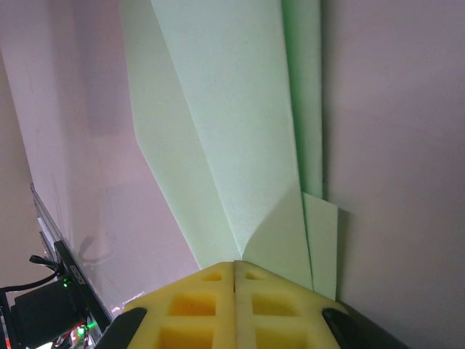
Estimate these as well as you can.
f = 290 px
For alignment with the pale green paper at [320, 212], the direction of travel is right.
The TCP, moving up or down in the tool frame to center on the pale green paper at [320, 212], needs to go 3 centimetres up.
